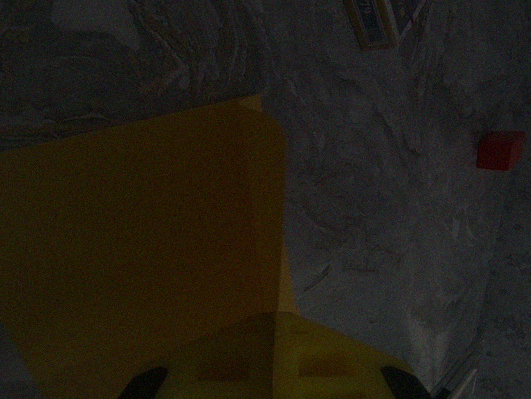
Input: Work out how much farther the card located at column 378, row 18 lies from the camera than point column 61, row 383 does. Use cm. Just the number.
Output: 5.9
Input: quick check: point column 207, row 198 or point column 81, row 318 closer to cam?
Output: point column 81, row 318
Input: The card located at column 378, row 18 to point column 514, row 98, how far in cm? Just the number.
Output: 39.8
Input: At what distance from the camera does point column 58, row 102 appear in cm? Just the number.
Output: 8.4
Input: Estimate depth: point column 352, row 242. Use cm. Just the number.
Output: 20.1
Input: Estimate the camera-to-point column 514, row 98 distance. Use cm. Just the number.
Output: 43.9
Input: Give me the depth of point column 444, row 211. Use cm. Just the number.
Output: 31.2
